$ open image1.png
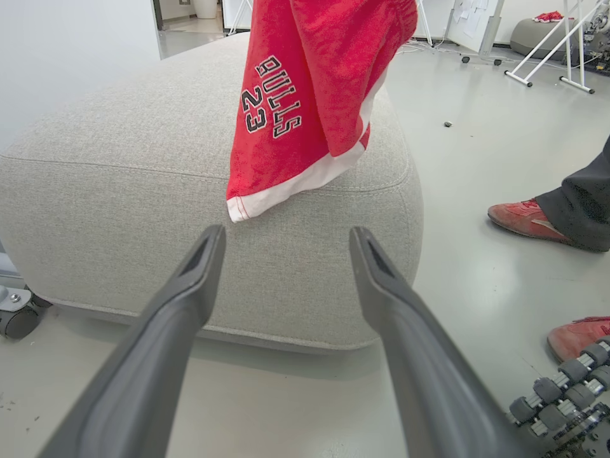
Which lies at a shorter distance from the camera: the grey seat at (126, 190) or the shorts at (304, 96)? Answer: The shorts, it seems.
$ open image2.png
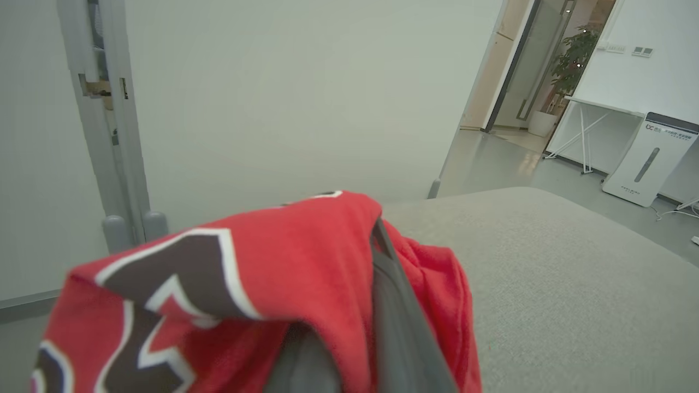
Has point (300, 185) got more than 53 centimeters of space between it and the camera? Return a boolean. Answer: true
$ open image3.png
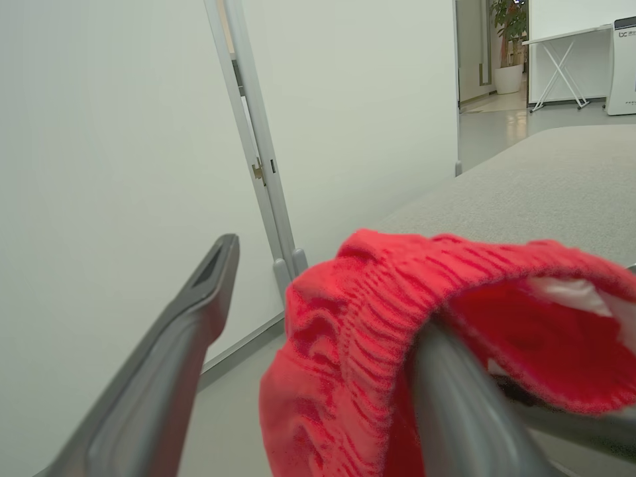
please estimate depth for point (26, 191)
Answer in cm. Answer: It's 48.6 centimeters away.
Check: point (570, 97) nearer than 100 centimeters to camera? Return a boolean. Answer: false
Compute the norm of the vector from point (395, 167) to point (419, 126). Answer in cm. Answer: approx 19.1 centimeters
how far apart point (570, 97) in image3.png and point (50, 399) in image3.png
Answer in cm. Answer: Looks like 456.7 centimeters.
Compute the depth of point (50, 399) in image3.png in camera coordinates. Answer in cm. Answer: I'd say 56.3 centimeters.
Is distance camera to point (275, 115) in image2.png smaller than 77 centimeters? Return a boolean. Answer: true
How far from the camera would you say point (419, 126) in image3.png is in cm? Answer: I'd say 118.4 centimeters.
